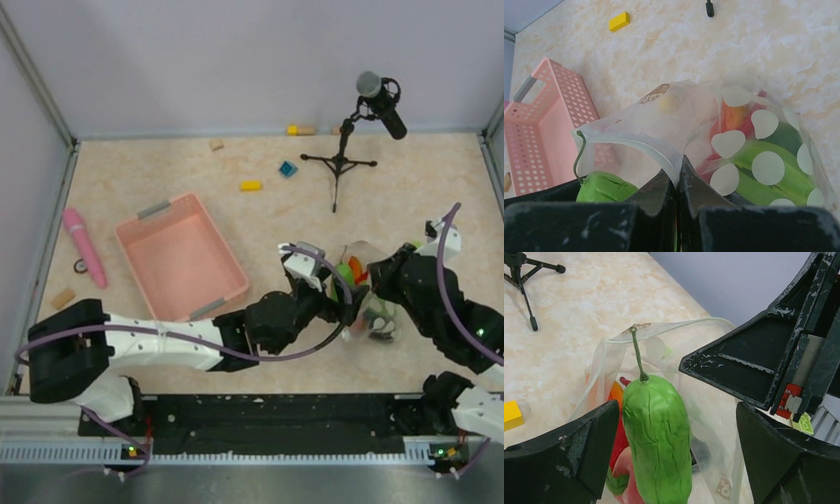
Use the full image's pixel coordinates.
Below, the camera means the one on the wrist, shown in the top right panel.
please estimate depth for the point at (762, 95)
I need it in cm. Round it. -> 31 centimeters from the camera.
Need depth of the point at (710, 54) from the camera. I need it in cm. Round it. -> About 37 centimeters.
Say the depth of the point at (813, 10). I need it in cm. Round it. -> About 30 centimeters from the camera.
Depth of the point at (661, 64) from the viewer, in cm? Round it. -> The camera is 43 centimeters from the point at (661, 64).
What's the depth to the point at (787, 45), in cm? Round it. -> 31 centimeters, roughly.
Compute the depth of the point at (722, 128) in camera coordinates. I need it in cm. Round it. -> Approximately 21 centimeters.
